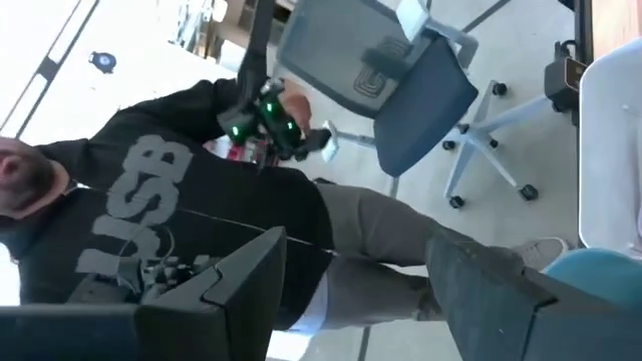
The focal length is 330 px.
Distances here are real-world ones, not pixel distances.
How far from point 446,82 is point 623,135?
97.4 centimetres

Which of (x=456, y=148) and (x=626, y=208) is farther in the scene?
(x=456, y=148)

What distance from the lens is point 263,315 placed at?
7.9 centimetres

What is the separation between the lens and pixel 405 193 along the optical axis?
224.1 centimetres

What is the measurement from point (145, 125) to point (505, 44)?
1.94m

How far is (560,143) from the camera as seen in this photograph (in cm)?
134.1

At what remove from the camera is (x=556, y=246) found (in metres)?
1.19

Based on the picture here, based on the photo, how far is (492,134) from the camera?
168.4cm

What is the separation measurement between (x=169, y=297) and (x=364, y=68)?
160.4 cm

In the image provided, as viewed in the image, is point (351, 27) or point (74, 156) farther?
point (351, 27)

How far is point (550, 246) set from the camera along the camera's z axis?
3.964 ft

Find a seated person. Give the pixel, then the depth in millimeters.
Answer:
(181, 201), 644 millimeters

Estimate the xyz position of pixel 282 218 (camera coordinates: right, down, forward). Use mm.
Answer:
(-92, 82, 749)

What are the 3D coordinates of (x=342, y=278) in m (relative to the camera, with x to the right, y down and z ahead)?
(0.054, 0.254, 0.861)

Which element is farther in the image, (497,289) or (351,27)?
(351,27)

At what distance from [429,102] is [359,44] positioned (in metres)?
0.44

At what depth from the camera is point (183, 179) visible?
2.150 ft

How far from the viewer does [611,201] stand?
287mm
